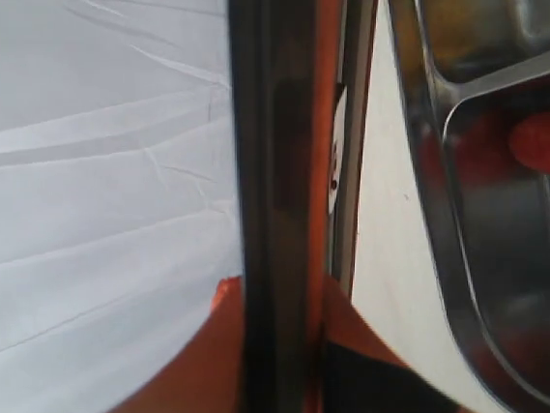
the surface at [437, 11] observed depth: 0.214m
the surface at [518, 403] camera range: 0.190m
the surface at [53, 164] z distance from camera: 0.538m
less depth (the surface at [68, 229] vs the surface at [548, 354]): the surface at [548, 354]
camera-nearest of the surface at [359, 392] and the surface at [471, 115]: the surface at [359, 392]
